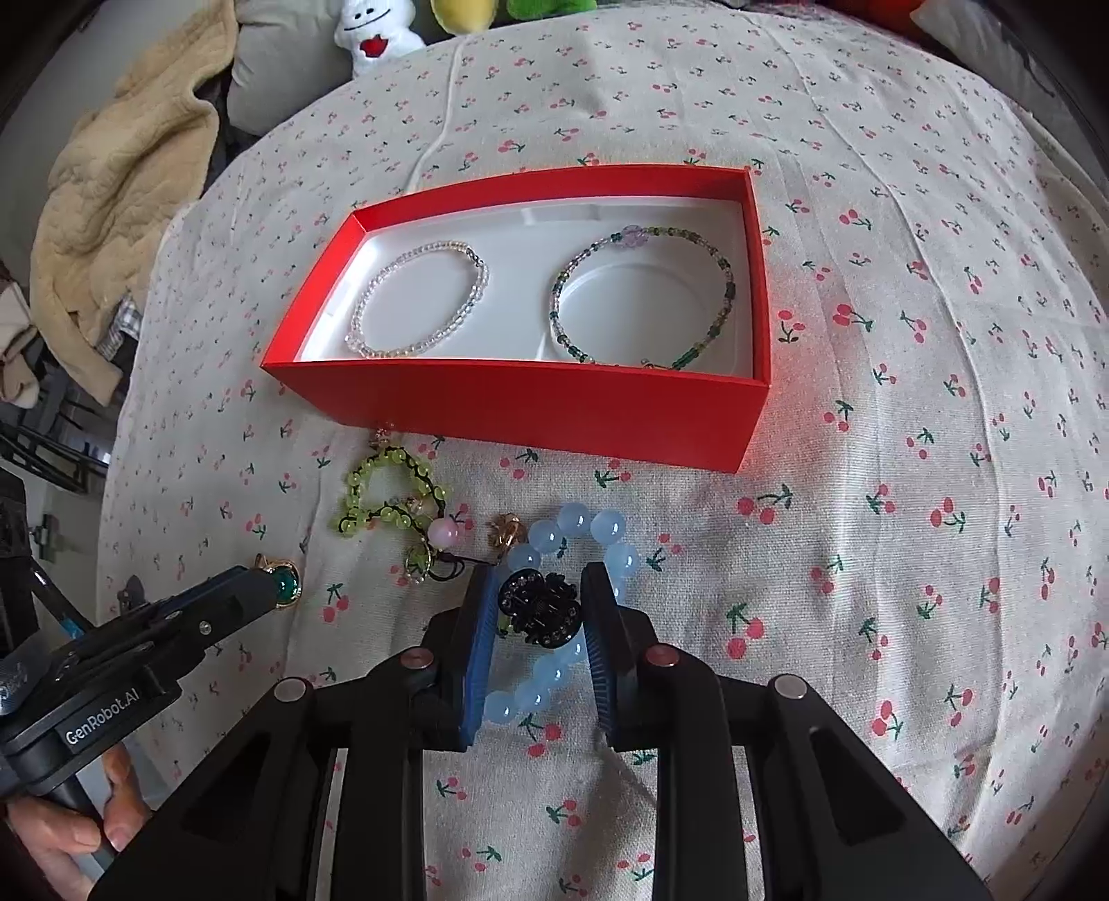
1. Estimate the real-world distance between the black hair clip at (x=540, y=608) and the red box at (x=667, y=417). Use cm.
About 6.4 cm.
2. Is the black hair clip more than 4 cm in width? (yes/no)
No.
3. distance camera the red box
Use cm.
About 10.9 cm.
